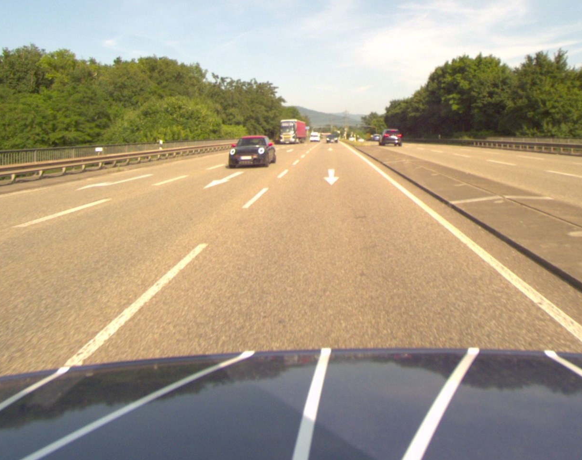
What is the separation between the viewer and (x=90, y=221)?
923 centimetres

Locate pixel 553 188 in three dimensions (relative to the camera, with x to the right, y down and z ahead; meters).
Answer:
(6.87, -1.05, 10.92)

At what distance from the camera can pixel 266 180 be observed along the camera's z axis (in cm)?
1499

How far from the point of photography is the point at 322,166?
63.3 feet

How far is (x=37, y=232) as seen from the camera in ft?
27.7

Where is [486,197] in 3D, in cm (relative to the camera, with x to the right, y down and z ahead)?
(407, -65, 879)

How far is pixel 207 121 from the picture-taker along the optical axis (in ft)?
160

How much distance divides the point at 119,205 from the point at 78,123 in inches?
1863

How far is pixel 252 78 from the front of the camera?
250 ft

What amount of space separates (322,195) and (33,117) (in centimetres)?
4831

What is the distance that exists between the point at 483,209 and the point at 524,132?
4094 cm

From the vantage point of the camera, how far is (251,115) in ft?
227

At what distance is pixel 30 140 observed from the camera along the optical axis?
48162mm

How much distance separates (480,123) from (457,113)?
19.5 ft

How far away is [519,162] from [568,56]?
94.3 ft

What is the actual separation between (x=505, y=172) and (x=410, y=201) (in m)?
7.44

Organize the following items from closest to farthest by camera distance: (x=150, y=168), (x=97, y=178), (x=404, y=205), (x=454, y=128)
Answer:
(x=404, y=205)
(x=97, y=178)
(x=150, y=168)
(x=454, y=128)

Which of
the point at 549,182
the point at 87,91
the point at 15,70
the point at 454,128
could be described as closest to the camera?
the point at 549,182

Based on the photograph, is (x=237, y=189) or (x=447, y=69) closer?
(x=237, y=189)

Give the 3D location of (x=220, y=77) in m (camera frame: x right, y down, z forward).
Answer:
(-11.10, -23.81, 66.36)

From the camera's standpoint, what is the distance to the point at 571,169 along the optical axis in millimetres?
16272

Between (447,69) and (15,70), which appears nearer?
(447,69)

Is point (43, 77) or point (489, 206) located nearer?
point (489, 206)
